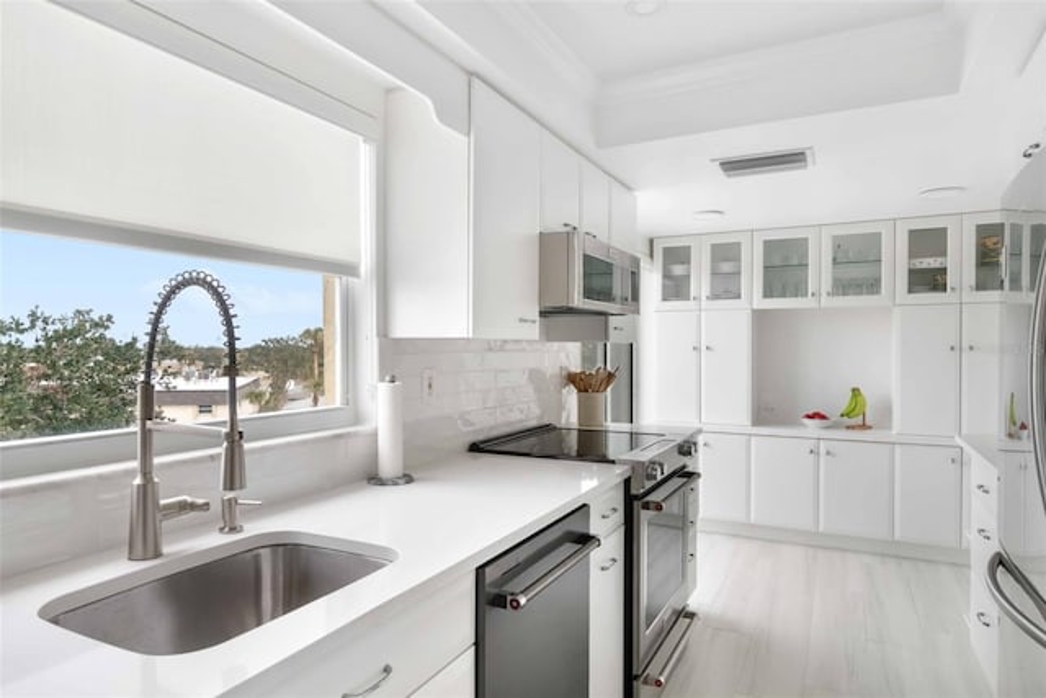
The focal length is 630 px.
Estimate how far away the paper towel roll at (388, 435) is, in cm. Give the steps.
Opposite edges: (390, 377), (390, 480)
Physical size ≈ 32.8 cm
Size in the image = 480 - 377 = 103 px
Distance from the camera = focal length · physical size / size in the image = 630 · 32.8 / 103 = 200.6 cm
